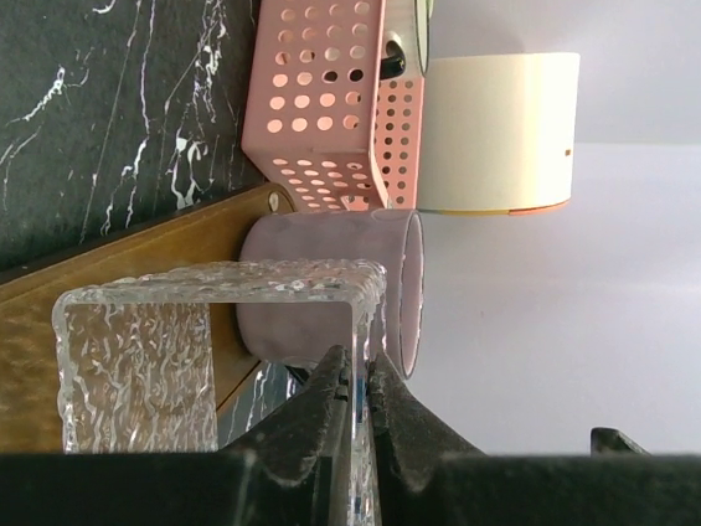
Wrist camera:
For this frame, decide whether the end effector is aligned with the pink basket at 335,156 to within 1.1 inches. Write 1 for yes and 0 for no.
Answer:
0
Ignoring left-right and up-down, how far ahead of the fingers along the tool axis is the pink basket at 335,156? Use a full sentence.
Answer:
The fingertips would draw even with the pink basket at 335,156 after a forward move of 7.0 inches.
